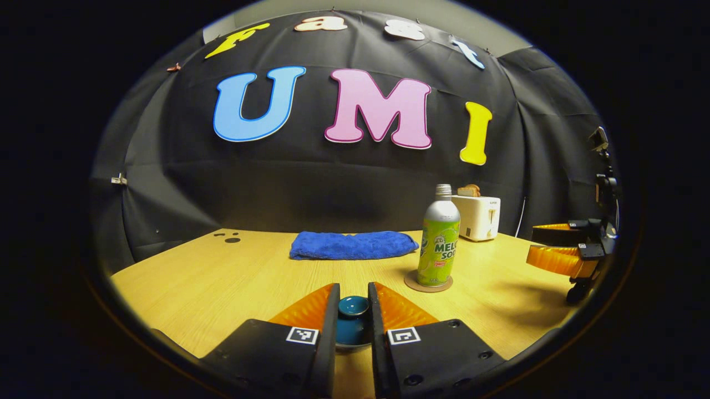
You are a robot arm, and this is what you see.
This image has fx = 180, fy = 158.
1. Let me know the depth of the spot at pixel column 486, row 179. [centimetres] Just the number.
58.7
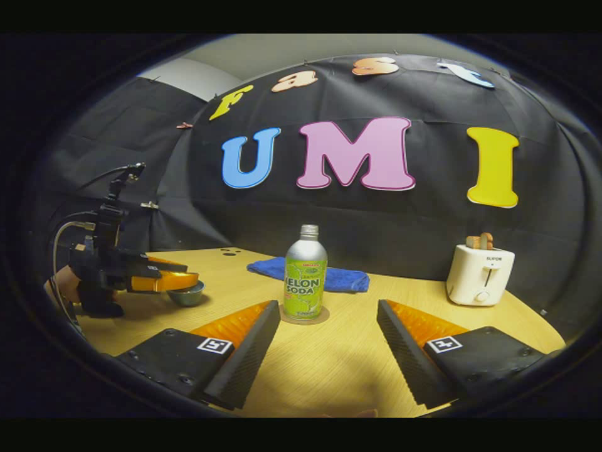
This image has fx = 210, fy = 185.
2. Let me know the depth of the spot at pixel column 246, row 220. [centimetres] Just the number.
74.8
